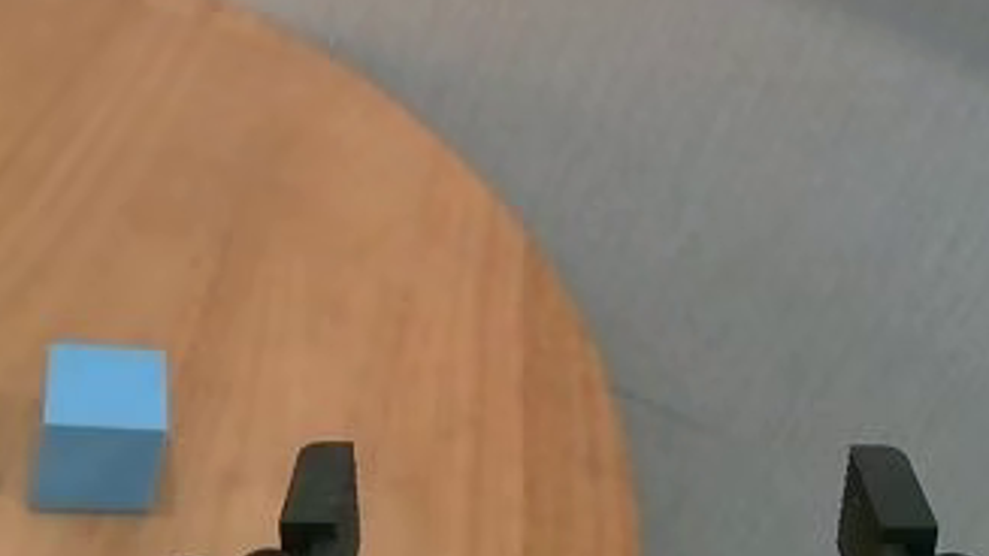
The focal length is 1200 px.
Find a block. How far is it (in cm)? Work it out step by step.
Location: (104, 442)
Opposite edges: (93, 510), (105, 350)
Apparent size = √((105 − 93)² + (510 − 350)²) = 160 px
Real size ≈ 4.0 cm
Distance = focal length × real size ÷ apparent size = 1200 × 4.0 ÷ 160 = 30.0 cm
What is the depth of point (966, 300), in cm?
55.3
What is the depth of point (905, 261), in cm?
55.3
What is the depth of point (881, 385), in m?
0.582
